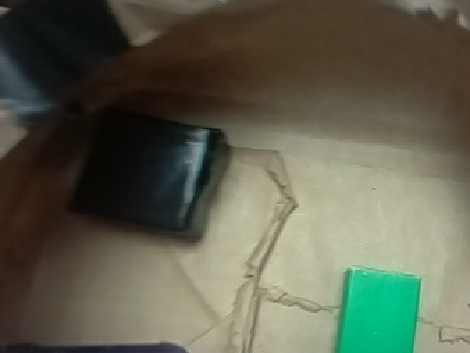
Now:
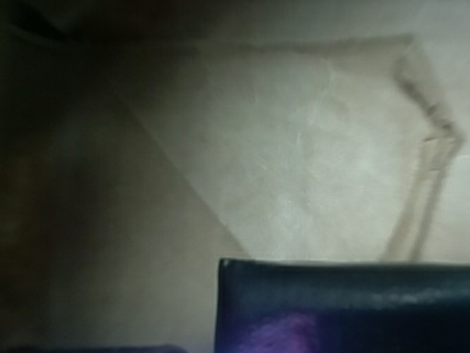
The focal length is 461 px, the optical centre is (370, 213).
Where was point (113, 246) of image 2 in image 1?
[86, 242]
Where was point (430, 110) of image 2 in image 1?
[282, 188]
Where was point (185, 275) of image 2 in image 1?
[131, 263]
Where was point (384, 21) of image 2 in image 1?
[265, 139]
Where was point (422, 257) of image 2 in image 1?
[267, 262]
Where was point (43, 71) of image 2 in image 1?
[53, 129]
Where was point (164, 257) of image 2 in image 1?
[119, 251]
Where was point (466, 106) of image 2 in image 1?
[301, 189]
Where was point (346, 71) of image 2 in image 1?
[242, 162]
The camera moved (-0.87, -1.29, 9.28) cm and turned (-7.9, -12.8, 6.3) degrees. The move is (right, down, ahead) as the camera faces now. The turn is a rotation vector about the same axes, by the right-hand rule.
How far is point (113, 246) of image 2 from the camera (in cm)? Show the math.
In image 1: (86, 242)
Lens distortion: too large to triangulate
Depth: about 11.1 cm
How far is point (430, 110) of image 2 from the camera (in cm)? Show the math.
In image 1: (282, 188)
Lens distortion: small
Without the rotation = (282, 188) rotated by (7.9, 12.8, -6.3) degrees = (380, 128)
Disparity in x = 380 - 430 = -50 px
Pixels from centre = 380 - 370 = 10 px
Depth = (focal length * move right - pixels from centre * move ahead) / disparity = (461 * (-0.87) - 10 * 9.28) / (-50) = (-401.07 - 92.8) / (-50) = -493.87 / (-50) = 9.9 cm
